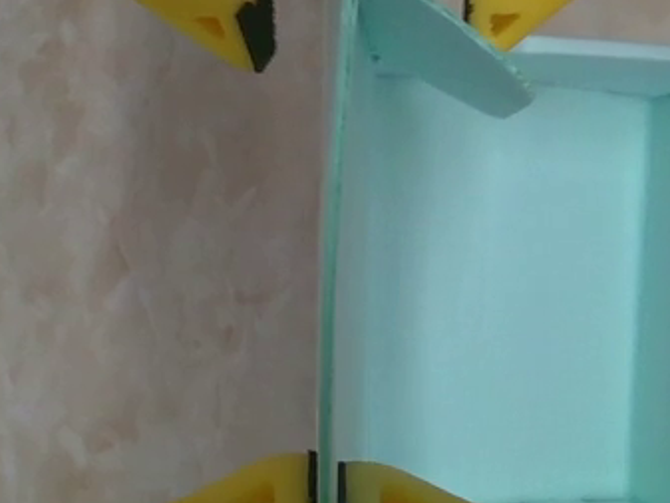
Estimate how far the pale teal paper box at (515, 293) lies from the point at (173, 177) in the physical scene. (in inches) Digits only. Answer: 8.3
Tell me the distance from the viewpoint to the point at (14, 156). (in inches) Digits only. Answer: 18.5
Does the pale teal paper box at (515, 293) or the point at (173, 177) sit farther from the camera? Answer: point at (173, 177)
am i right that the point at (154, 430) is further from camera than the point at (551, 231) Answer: yes
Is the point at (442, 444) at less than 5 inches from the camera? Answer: no
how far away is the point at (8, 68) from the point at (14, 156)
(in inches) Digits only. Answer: 2.2
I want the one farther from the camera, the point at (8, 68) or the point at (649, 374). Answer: point at (8, 68)
